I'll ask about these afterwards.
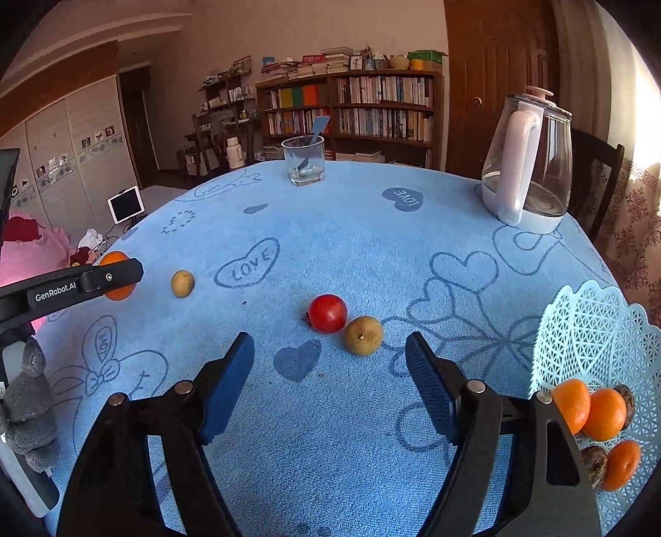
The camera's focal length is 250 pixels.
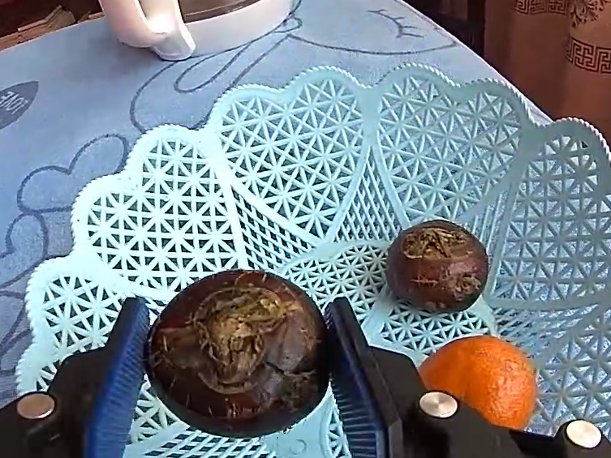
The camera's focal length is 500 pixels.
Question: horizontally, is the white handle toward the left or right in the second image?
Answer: Left

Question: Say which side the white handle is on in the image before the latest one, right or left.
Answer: Right

